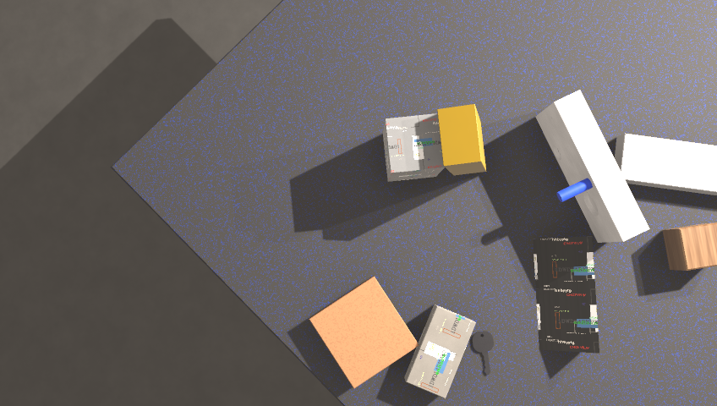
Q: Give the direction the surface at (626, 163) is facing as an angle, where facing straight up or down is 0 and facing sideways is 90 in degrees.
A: 1°
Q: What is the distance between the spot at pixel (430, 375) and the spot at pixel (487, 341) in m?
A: 0.08 m
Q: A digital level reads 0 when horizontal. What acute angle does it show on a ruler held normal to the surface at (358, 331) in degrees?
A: 90°
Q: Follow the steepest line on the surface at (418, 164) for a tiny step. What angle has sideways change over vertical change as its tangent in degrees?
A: 90°
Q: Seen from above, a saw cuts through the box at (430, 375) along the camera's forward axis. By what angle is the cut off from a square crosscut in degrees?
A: 67°
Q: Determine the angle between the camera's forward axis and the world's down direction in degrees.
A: 4°
